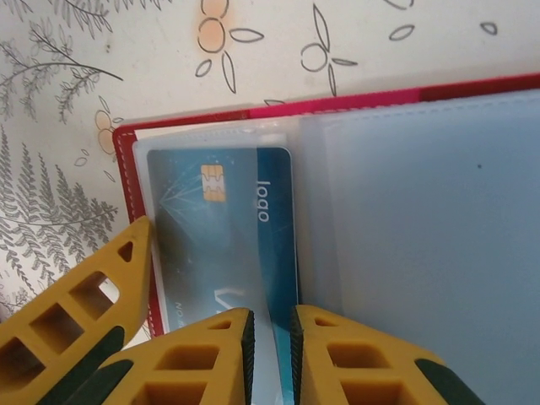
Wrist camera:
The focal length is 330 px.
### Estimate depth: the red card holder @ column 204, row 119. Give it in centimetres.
Roughly 10.1 centimeters.

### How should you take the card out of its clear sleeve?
Grip the card gently by its edge and slide it out slowly so that neither it nor the sleeve bends or tears.

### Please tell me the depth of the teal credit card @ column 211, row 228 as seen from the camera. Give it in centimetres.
Roughly 10.3 centimeters.

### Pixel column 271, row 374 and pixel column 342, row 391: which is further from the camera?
Pixel column 271, row 374.

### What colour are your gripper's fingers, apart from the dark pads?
Yellow-orange

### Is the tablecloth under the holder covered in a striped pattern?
No, the tablecloth has a pattern of leaves and flowers, not stripes.

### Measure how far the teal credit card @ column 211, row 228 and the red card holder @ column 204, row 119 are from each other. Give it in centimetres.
Roughly 3.3 centimeters.

